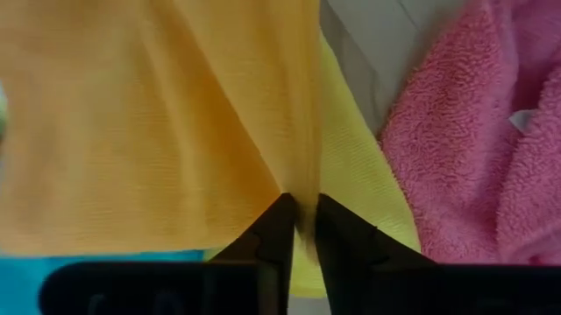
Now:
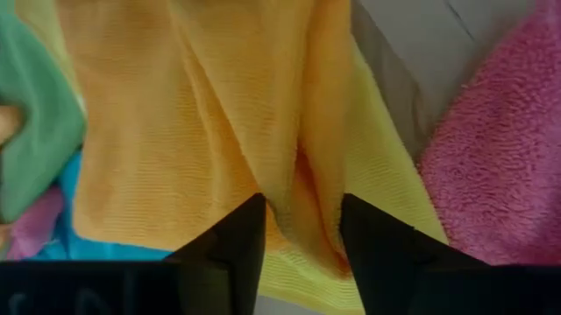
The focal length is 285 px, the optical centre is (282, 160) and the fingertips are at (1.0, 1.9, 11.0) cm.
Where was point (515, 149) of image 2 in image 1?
[462, 119]
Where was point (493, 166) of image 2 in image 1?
[443, 137]
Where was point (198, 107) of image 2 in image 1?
[162, 89]
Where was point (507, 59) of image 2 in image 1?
[452, 41]
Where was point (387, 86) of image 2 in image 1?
[347, 70]
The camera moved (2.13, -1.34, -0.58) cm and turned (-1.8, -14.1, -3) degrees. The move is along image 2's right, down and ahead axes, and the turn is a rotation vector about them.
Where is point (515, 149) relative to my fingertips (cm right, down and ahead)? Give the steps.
Same point in image 1: (462, 119)
Lens distortion: small
With the camera's turn undone = (462, 119) rotated by (1.8, 14.1, 3) degrees = (585, 113)
Shift in x = 585 - 515 = 70 px
Pixels from centre = 585 - 282 = 303 px
Depth = (focal length × move right - pixels from centre × move ahead) / shift = (285 × 2.13 - 303 × (-0.58)) / 70 = (607.05 - (-175.74)) / 70 = 782.79 / 70 = 11.2 cm
Right of the camera = (x - centre x) × depth / focal length = (515 - 282) × 11.2 / 285 = 9.2 cm
Down from the camera = (y - centre y) × depth / focal length = (149 - 160) × 11.2 / 285 = -0.4 cm
Offset = (right, down, depth) - fingertips = (9.2, -0.4, 11.2) - (1.0, 1.9, 11.0) = (8.2, -2.3, 0.2) cm
Between the fingers? no
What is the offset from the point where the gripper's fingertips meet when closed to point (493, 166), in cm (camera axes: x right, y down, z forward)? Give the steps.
Same point in image 1: (443, 137)
Lens distortion: small
With the camera's turn undone = (443, 137) rotated by (1.8, 14.1, 3) degrees = (555, 135)
Shift in x = 555 - 493 = 62 px
Pixels from centre = 555 - 282 = 273 px
Depth = (focal length × move right - pixels from centre × move ahead) / shift = (285 × 2.13 - 273 × (-0.58)) / 62 = (607.05 - (-158.34)) / 62 = 765.39 / 62 = 12.3 cm
Right of the camera = (x - centre x) × depth / focal length = (493 - 282) × 12.3 / 285 = 9.1 cm
Down from the camera = (y - centre y) × depth / focal length = (166 - 160) × 12.3 / 285 = 0.3 cm
Offset = (right, down, depth) - fingertips = (9.1, 0.3, 12.3) - (1.0, 1.9, 11.0) = (8.1, -1.6, 1.3) cm
Between the fingers? no
